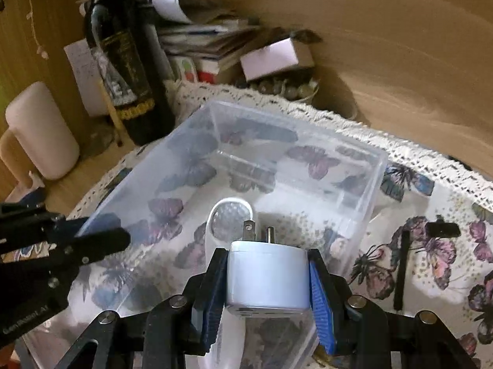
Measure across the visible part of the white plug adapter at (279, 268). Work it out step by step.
Real size ≈ 3.6 cm
Edge pixels: (226, 268), (309, 268)
Apparent size = 309 - 226 = 83 px
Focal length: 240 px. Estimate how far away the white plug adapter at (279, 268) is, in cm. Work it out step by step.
Depth = focal length · real size / apparent size = 240 · 3.6 / 83 = 10.4 cm
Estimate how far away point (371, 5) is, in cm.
19.7
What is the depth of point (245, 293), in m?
0.09
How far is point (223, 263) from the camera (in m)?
0.10
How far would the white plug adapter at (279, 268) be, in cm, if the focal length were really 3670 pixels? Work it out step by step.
Depth = focal length · real size / apparent size = 3670 · 3.6 / 83 = 159.2 cm
